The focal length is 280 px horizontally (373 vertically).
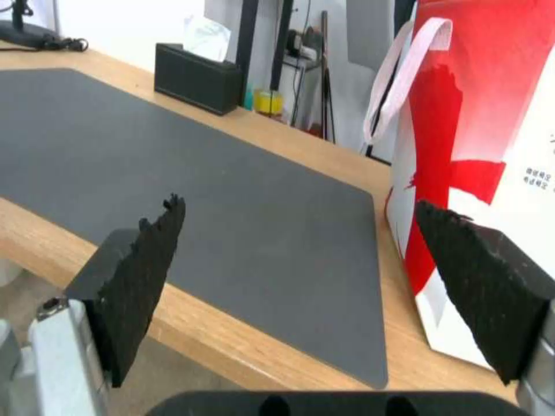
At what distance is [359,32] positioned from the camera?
1824 millimetres

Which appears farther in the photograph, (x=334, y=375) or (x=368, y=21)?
(x=368, y=21)

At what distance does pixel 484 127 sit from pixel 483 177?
1.42 inches

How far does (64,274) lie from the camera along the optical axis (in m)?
0.283

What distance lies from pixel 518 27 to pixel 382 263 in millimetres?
257

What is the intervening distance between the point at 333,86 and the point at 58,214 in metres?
2.859

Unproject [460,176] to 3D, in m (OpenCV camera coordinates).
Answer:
(0.181, -0.025, 0.273)

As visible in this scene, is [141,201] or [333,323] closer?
[333,323]

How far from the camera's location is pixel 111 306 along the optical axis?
0.242ft

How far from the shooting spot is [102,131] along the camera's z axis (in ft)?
1.656

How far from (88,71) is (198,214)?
591 millimetres

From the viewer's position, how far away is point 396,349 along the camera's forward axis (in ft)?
0.984

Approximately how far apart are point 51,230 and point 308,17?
272.1 cm

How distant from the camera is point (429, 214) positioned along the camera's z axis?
0.114 m

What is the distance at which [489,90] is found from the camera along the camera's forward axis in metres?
0.258

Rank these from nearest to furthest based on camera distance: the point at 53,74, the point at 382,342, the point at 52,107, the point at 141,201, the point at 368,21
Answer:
the point at 382,342, the point at 141,201, the point at 52,107, the point at 53,74, the point at 368,21

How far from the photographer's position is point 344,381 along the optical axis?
0.259 meters

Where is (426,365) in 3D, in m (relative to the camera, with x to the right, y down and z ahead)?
(0.158, 0.124, 0.294)

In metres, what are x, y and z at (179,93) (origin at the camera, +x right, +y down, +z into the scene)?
(-0.261, -0.233, 0.743)

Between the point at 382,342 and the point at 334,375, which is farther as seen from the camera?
the point at 382,342

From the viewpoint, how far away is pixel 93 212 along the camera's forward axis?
0.346 meters

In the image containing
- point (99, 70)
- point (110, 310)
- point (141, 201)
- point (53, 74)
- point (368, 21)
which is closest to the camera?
point (110, 310)

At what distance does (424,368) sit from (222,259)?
9.38 inches
